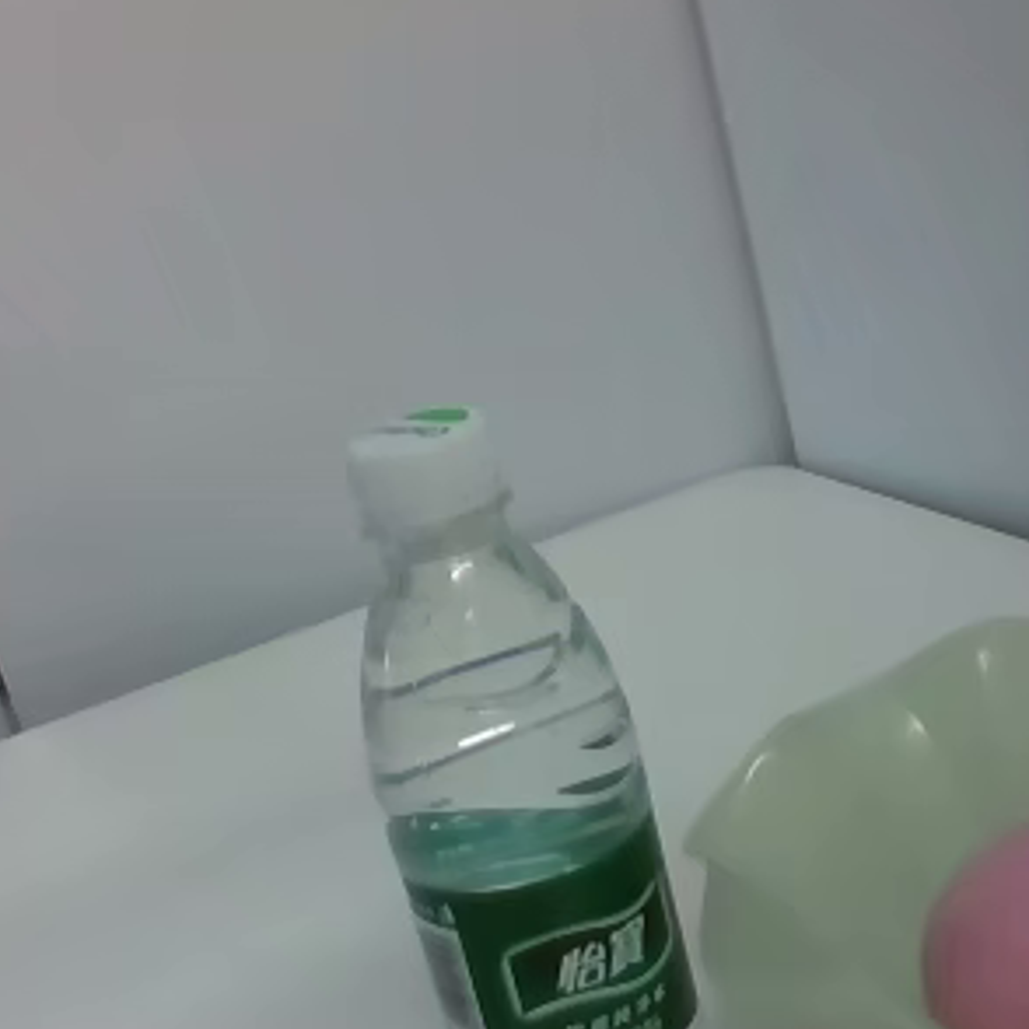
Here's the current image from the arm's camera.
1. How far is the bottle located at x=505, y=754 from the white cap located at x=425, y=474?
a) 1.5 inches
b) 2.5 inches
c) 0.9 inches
b) 2.5 inches
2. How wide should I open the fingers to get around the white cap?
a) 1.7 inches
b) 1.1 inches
b) 1.1 inches
